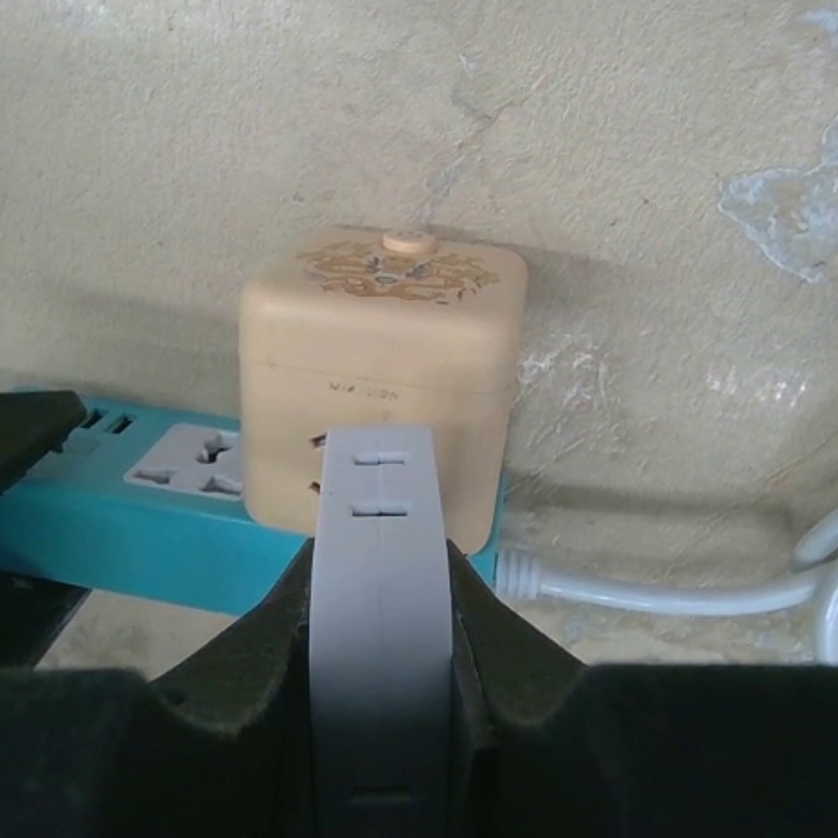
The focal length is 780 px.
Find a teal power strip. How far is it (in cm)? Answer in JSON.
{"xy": [121, 518], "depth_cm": 19.5}
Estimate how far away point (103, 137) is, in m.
0.202
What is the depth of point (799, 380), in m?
0.194
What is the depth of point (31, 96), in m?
0.201
